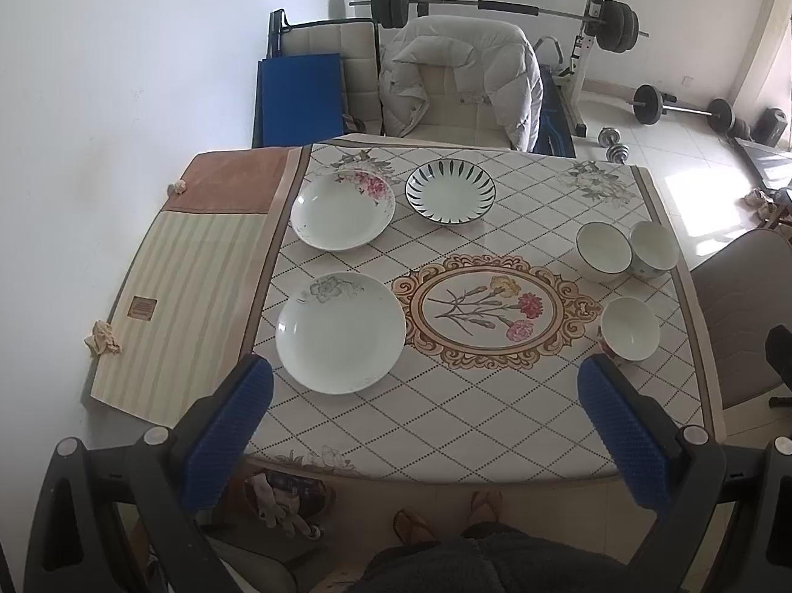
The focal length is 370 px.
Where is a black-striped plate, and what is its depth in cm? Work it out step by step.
Location: (446, 190)
Edge pixels: (406, 191), (495, 191)
Size in the image = 495 - 406 = 89 px
Actual size ≈ 18.6 cm
Distance from the camera = focal length × actual size / size in the image = 370 × 18.6 / 89 = 77.3 cm
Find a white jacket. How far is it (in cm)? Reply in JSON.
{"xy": [490, 56], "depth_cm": 114.3}
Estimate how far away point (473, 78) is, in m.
1.212
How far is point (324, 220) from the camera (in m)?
0.727
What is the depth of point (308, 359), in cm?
55.9
